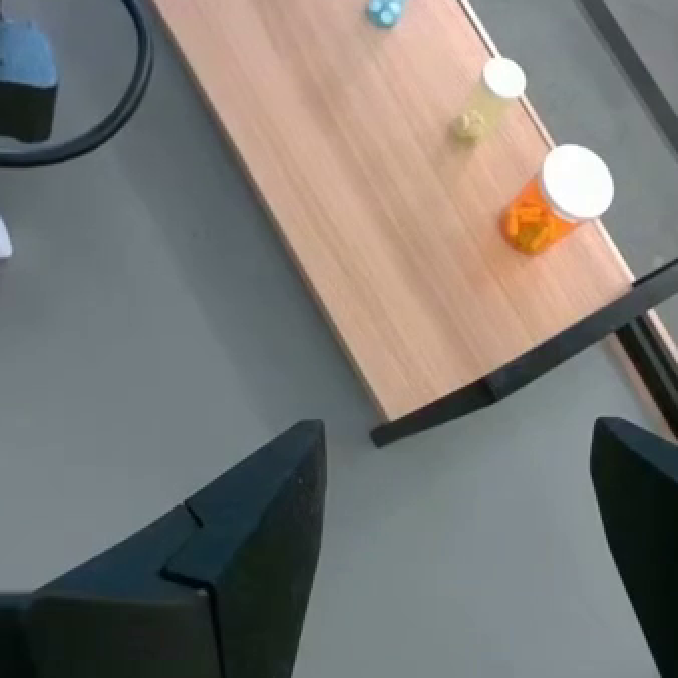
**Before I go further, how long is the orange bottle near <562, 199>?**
About 7.4 cm.

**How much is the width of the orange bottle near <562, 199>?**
About 3.6 cm.

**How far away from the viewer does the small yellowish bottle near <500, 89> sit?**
About 37.4 cm.

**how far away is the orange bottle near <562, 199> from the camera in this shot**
About 36.1 cm.

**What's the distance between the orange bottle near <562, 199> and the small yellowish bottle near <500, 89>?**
About 7.5 cm.

